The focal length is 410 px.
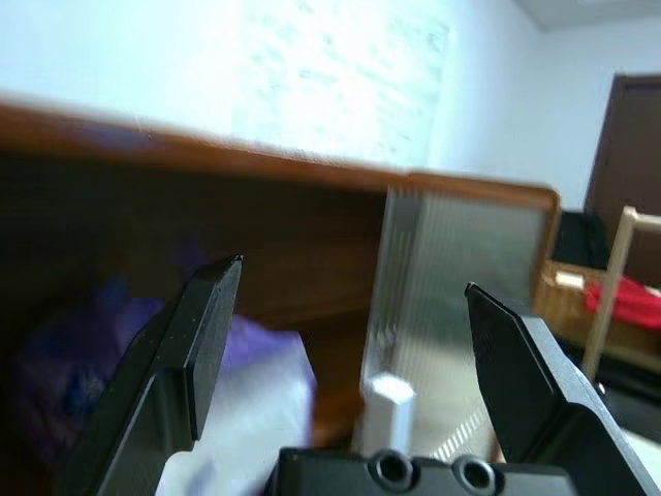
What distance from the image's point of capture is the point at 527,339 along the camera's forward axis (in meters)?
0.080

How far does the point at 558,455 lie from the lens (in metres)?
0.068

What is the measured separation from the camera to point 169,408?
7.4cm

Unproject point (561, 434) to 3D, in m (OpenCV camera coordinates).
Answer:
(0.039, 0.031, 0.067)

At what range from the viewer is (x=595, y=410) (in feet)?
0.205

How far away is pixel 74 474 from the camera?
56 mm

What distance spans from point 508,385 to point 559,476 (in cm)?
2.8

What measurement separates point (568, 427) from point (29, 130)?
170 mm

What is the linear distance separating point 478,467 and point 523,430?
2.1 cm

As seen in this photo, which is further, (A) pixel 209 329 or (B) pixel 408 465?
(A) pixel 209 329

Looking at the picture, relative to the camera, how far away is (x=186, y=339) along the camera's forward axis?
0.245 feet

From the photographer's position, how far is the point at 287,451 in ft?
0.175

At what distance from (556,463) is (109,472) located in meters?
0.072

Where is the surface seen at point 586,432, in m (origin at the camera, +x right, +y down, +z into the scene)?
(0.040, 0.029, 0.063)

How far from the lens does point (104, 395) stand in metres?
0.065

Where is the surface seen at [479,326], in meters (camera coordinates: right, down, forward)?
(0.038, 0.020, 0.104)

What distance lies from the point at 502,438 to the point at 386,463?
41 millimetres

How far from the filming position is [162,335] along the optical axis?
75 mm

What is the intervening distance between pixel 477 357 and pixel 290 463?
2.70 inches

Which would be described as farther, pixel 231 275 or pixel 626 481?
pixel 231 275

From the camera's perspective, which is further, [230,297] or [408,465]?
[230,297]
